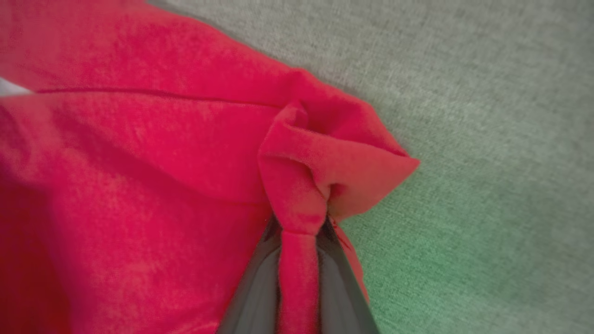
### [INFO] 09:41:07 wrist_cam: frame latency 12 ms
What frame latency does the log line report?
12 ms

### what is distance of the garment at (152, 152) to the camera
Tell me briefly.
94 mm from the camera.

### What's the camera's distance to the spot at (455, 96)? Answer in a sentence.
That's 77 mm.

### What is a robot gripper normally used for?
It is used to grasp, hold and move objects.

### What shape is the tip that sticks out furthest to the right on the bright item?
A pointed corner

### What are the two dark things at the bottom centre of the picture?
The gripper's fingers

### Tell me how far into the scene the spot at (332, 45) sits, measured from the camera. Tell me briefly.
Looks like 82 mm.

